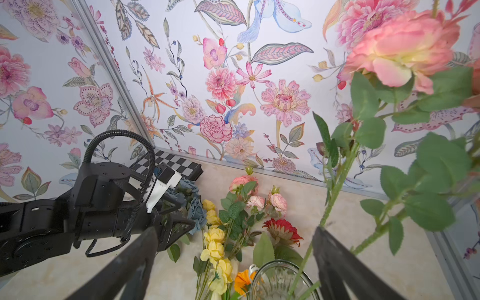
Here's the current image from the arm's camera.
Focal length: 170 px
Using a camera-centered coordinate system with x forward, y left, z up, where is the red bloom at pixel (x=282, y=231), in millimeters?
[448, -129, -219]
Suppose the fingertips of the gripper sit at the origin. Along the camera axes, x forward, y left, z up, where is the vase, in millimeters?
[178, -67, -150]
